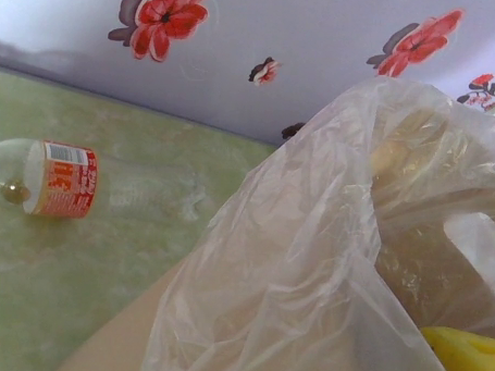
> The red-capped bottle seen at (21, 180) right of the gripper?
no
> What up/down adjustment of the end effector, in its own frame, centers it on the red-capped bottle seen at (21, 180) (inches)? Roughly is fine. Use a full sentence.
In the end effector's frame, the vertical correction needed to align with the red-capped bottle seen at (21, 180) is 4 inches down.
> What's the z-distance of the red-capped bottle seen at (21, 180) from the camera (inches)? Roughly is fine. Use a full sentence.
Measured from the camera, the red-capped bottle seen at (21, 180) is 14 inches away.
